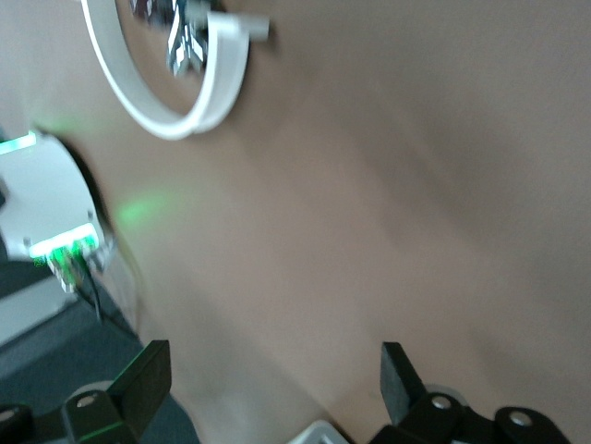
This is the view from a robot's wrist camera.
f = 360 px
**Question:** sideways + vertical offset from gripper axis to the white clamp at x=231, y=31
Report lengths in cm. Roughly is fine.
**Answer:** left: 3 centimeters and up: 16 centimeters

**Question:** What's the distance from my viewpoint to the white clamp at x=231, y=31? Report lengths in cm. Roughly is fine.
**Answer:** 19 centimeters

